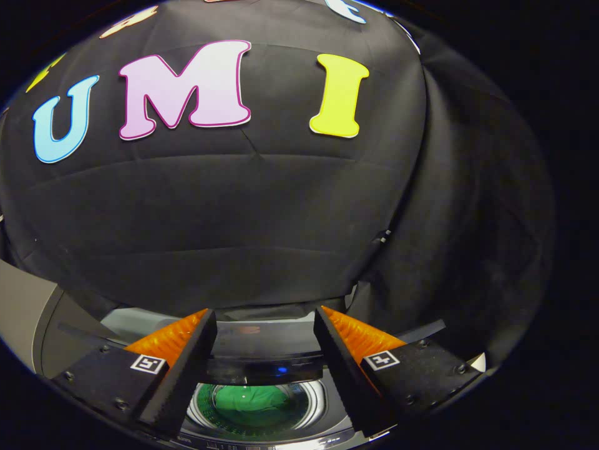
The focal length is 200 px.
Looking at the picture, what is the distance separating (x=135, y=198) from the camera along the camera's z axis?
0.379m

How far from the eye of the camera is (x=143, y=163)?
343 millimetres

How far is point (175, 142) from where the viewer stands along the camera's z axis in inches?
13.64

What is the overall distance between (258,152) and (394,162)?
406 millimetres

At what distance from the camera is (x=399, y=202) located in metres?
0.607

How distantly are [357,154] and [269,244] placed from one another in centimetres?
37.4

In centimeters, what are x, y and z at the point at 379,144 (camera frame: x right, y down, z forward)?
(23.7, -25.6, 49.5)

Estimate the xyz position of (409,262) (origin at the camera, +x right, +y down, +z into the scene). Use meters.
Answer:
(0.362, 0.132, 0.568)

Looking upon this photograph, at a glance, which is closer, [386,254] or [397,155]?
[397,155]

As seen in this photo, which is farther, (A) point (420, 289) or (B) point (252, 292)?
(B) point (252, 292)

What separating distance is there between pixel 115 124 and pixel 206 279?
23.22 inches

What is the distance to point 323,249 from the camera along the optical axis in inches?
24.34

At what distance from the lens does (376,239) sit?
65.1 centimetres

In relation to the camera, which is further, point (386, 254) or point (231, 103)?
point (386, 254)

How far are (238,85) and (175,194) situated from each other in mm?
331

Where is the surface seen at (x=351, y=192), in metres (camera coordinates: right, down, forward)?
(0.149, -0.104, 0.547)

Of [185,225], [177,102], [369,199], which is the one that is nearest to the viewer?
[177,102]

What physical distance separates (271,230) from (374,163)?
1.199ft

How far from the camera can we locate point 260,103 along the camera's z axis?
13.98 inches

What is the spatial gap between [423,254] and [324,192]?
0.381 metres

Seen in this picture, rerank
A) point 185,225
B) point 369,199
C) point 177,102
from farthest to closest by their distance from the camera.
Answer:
point 369,199
point 185,225
point 177,102

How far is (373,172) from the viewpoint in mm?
537

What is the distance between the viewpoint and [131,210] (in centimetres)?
39.0
